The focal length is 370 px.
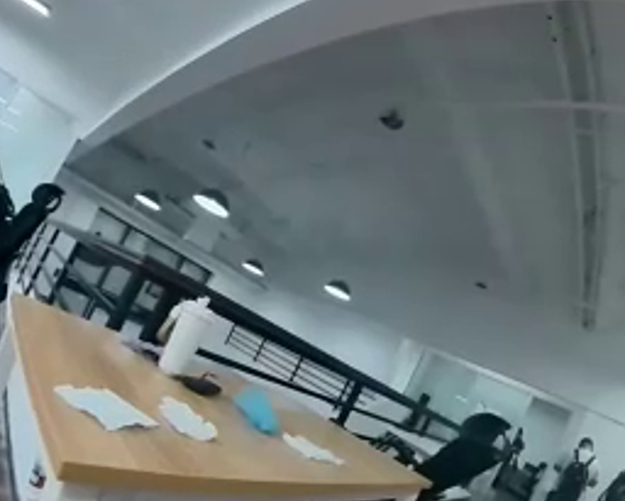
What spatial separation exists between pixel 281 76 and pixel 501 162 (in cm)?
223.9

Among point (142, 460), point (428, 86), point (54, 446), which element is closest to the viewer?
point (54, 446)

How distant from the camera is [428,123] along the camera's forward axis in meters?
3.35

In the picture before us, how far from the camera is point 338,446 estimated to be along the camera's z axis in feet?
3.17

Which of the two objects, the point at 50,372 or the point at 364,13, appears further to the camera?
the point at 364,13

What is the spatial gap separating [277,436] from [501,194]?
3558 mm

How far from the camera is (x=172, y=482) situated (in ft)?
1.23

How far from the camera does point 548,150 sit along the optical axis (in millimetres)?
2838

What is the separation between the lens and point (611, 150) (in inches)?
96.60

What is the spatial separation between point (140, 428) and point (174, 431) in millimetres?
68

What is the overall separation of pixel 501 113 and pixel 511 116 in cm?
7.9

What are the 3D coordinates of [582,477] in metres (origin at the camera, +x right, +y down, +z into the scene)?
(3.395, 2.605, 3.331)

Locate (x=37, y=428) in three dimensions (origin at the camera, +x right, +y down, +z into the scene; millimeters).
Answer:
(-331, 192, 344)

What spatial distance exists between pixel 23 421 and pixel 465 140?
375.7 cm

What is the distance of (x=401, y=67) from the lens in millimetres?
2987

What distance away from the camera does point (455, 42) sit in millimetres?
2565

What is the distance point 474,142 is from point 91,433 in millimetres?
3558

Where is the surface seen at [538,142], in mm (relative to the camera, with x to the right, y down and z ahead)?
(1824, -962, 2834)

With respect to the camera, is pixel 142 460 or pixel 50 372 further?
pixel 50 372

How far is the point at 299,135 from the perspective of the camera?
4.39 m

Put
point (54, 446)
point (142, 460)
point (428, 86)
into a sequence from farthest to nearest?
point (428, 86)
point (142, 460)
point (54, 446)

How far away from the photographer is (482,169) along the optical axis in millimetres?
3465

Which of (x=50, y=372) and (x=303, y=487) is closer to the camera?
(x=50, y=372)
